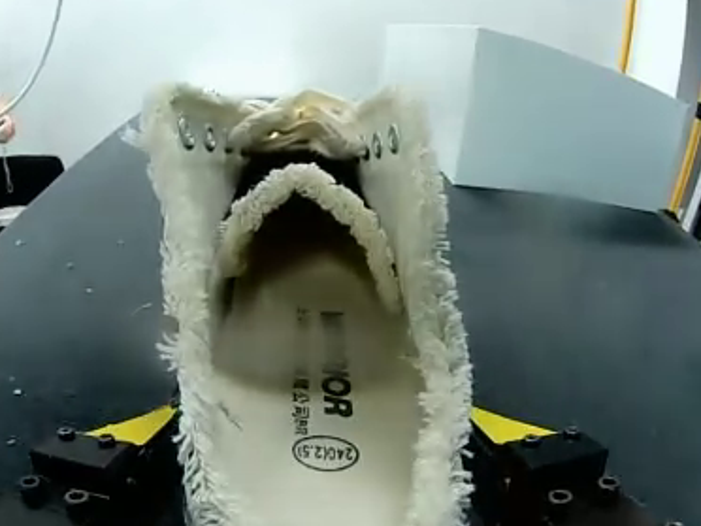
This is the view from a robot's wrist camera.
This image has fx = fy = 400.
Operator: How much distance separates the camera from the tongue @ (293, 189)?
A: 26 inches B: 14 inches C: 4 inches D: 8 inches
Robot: C
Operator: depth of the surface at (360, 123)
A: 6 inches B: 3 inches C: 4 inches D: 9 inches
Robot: A
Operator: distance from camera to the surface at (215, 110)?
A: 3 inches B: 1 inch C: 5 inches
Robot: C
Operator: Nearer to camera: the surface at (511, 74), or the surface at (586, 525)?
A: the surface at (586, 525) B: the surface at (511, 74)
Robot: A
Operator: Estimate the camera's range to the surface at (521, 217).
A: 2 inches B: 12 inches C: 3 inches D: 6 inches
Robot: B
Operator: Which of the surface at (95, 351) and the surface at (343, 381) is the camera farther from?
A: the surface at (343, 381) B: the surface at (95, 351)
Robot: B
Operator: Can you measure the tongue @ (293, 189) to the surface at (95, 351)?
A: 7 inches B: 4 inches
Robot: B
